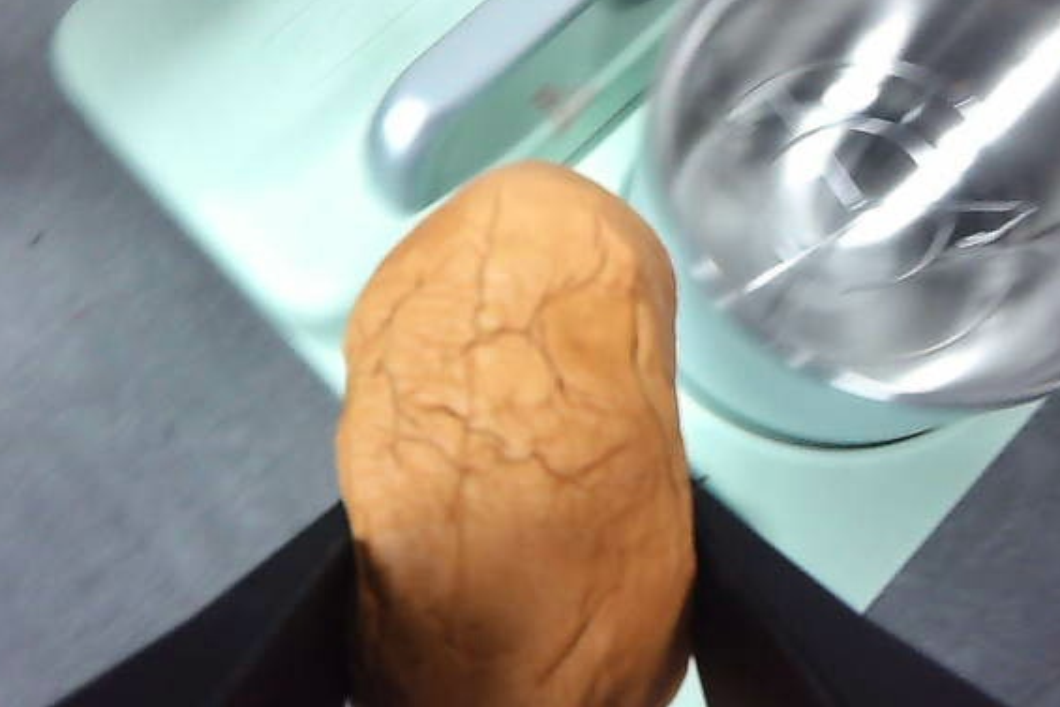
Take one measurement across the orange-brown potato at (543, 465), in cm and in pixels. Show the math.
Real size ≈ 4.4 cm
Edges: (339, 478), (684, 457)
Size in pixels = sqrt((684 - 339)^2 + (478 - 457)^2) = 346 px
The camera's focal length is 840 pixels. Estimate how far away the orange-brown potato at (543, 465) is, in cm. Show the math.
Distance from the camera = focal length * real size / size in pixels = 840 * 4.4 / 346 = 10.7 cm
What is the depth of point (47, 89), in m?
0.399
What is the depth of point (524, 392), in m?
0.105
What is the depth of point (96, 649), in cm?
33.1
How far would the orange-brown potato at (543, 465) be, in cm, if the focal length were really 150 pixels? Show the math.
Distance from the camera = focal length * real size / size in pixels = 150 * 4.4 / 346 = 1.9 cm
